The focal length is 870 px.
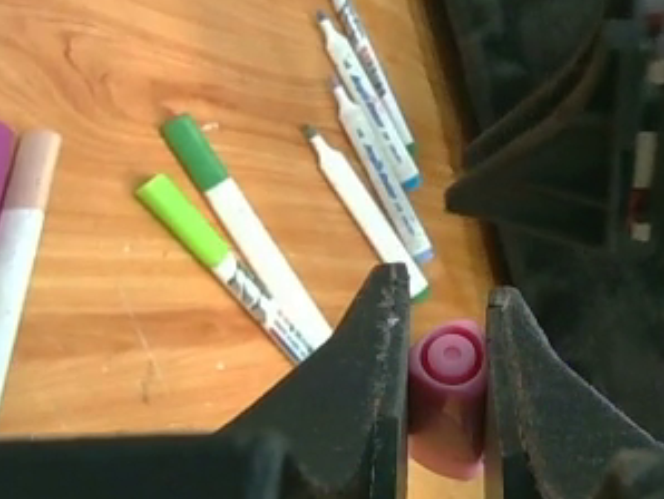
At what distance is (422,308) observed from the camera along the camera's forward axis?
1.556 ft

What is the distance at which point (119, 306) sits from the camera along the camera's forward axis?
12.07 inches

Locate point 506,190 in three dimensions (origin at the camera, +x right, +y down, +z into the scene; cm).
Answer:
(7.8, -2.6, 38.2)

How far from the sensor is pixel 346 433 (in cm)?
8.3

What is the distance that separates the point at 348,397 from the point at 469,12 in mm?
515

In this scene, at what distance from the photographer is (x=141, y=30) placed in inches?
14.14

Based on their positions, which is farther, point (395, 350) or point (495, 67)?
point (495, 67)

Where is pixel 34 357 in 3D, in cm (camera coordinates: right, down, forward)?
(-8.7, 3.2, 27.5)

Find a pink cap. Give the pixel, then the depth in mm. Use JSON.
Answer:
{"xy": [446, 395], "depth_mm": 120}

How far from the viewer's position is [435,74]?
590 millimetres

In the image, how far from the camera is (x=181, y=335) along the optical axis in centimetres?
32.6

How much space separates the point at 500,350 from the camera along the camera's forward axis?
108 millimetres

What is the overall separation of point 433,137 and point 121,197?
0.276 m

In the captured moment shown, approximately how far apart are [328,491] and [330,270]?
1.187 feet

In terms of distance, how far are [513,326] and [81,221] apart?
219 millimetres

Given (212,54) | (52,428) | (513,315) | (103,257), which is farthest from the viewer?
(212,54)

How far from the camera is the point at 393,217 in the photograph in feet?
1.547

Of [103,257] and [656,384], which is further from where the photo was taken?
[656,384]
